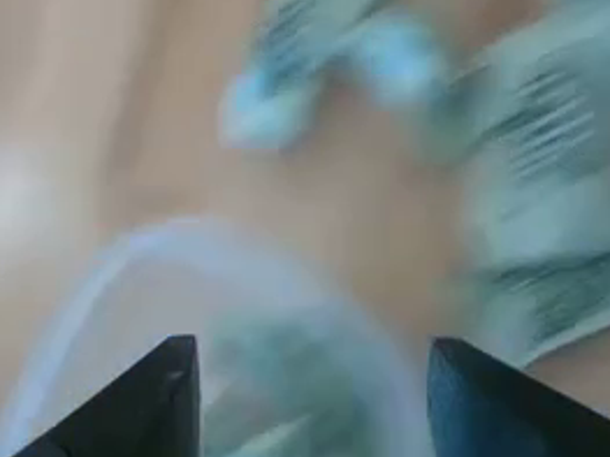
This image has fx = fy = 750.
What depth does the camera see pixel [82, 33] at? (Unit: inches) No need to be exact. 10
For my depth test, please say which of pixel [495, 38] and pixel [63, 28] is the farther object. pixel [63, 28]
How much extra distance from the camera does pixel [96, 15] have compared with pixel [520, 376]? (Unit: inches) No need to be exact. 6
